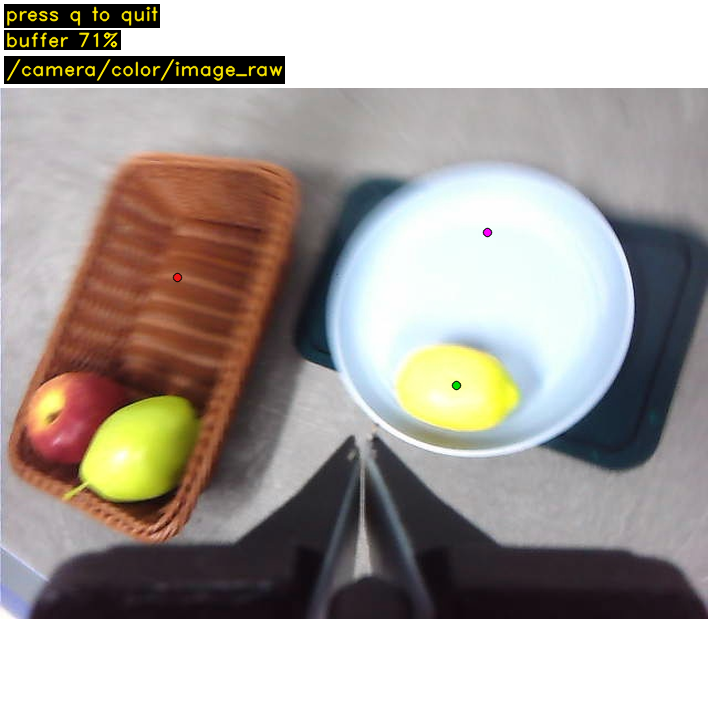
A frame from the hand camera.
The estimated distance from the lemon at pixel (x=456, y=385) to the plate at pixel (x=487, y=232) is 129 mm.
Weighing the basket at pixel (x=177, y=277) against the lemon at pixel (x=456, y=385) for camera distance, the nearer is the lemon.
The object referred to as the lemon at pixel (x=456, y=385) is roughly 74 mm long.
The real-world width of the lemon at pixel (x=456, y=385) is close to 53 mm.
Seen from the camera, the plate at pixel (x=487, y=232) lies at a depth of 359 mm.
